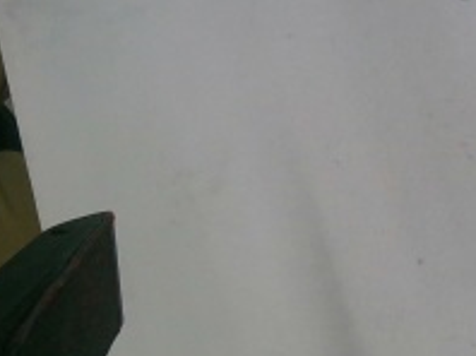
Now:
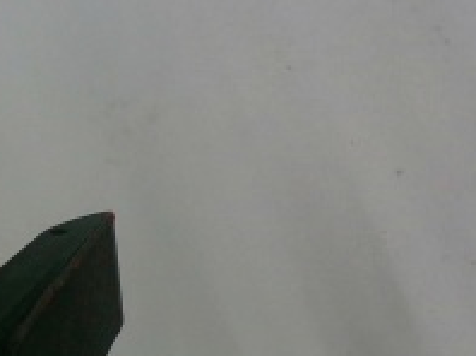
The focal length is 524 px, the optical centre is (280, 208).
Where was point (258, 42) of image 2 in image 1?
[310, 137]
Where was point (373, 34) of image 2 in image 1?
[407, 144]
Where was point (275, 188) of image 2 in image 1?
[312, 263]
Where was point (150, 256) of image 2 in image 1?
[199, 307]
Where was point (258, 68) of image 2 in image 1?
[308, 159]
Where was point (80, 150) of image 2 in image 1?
[147, 208]
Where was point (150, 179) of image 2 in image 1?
[206, 241]
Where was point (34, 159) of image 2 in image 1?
[106, 211]
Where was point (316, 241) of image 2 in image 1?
[341, 311]
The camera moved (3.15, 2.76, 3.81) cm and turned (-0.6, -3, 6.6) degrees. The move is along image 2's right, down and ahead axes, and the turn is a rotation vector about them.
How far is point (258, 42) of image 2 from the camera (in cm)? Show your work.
In image 1: (310, 137)
Lens distortion: small
Without the rotation = (310, 137) rotated by (0.6, 3, -6.6) degrees = (329, 127)
Parallax in y = 127 − 42 = 85 px
Pixels from centre = 127 − 208 = -81 px
Depth = (focal length × move down − pixels from centre × move ahead) ÷ parallax = (524 × 2.76 − (-81) × 3.81) ÷ 85 = (1446.24 − (-308.61)) ÷ 85 = 1754.85 ÷ 85 = 20.6 cm
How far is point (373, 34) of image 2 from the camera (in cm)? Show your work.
In image 1: (407, 144)
Lens distortion: small
Without the rotation = (407, 144) rotated by (0.6, 3, -6.6) degrees = (428, 122)
Parallax in y = 122 − 34 = 88 px
Pixels from centre = 122 − 208 = -86 px
Depth = (focal length × move down − pixels from centre × move ahead) ÷ parallax = (524 × 2.76 − (-86) × 3.81) ÷ 88 = (1446.24 − (-327.66)) ÷ 88 = 1773.9 ÷ 88 = 20.2 cm
